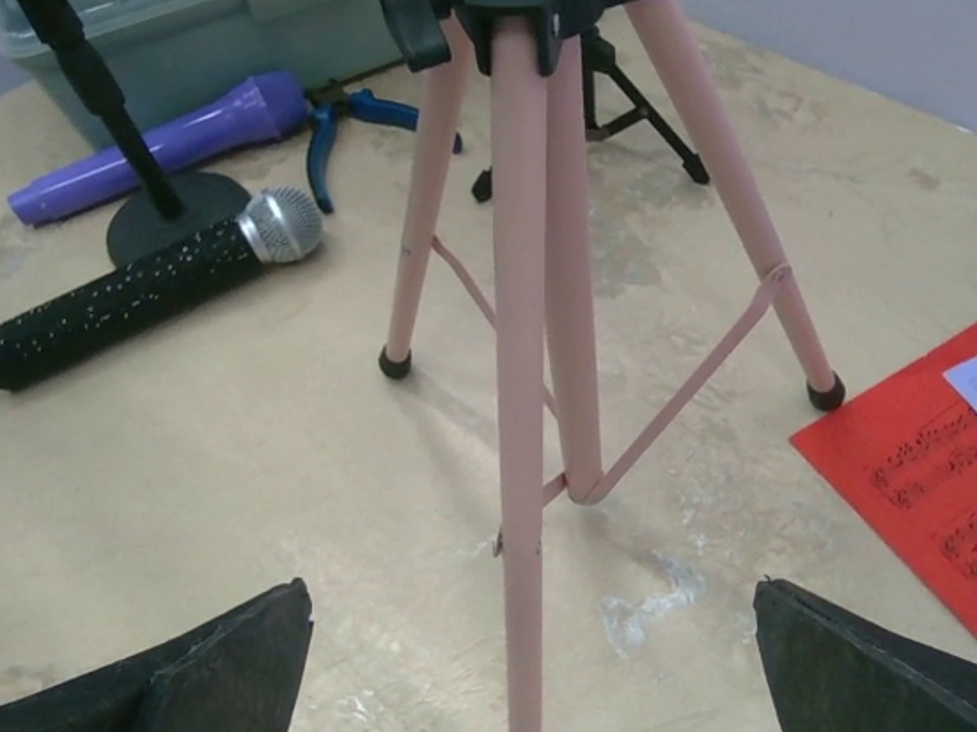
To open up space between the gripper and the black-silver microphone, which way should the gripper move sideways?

Right

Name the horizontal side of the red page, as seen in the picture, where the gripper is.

Left

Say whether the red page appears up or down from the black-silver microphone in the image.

Down

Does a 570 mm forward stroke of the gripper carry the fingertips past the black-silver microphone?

Yes

